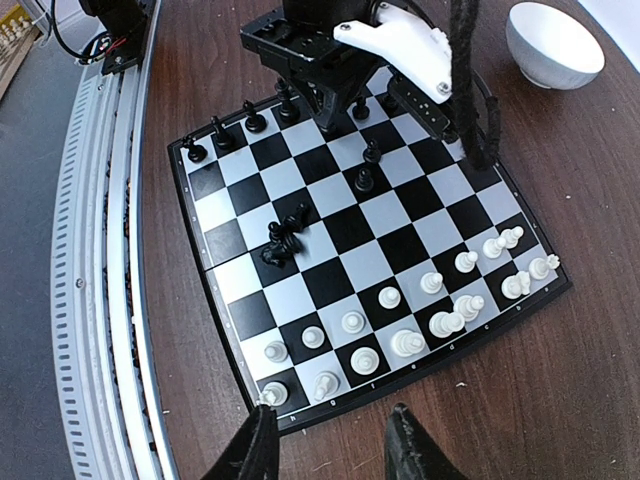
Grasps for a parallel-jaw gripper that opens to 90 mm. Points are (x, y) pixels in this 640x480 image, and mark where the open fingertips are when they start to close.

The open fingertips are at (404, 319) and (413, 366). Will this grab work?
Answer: Yes

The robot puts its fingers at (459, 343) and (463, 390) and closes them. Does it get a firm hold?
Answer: No

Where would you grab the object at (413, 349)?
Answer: [[406, 315], [406, 371]]

